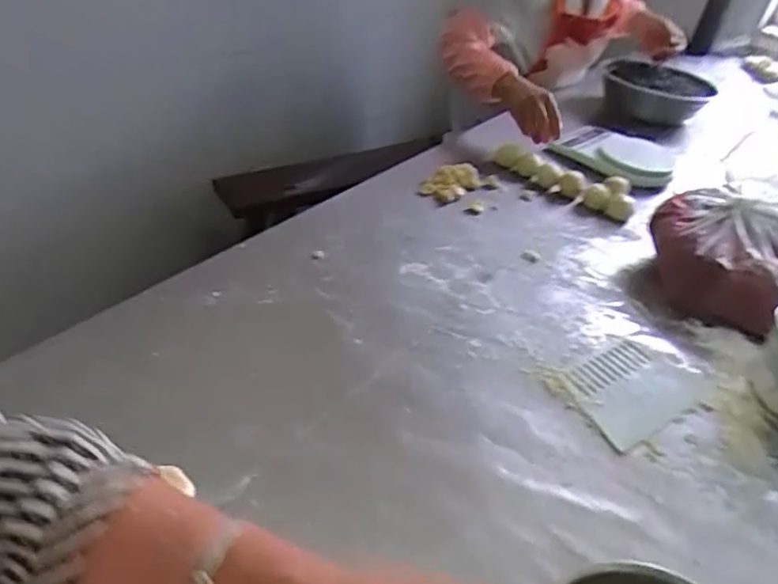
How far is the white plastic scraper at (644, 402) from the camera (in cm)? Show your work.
Edge pixels: (603, 436), (701, 370)
True size ≈ 13.2 cm
Size in the image = √((701 - 603)² + (436 - 370)²) = 118 px
Focal length ≈ 600 px
Distance from the camera = focal length · true size / size in the image = 600 · 13.2 / 118 = 67.1 cm
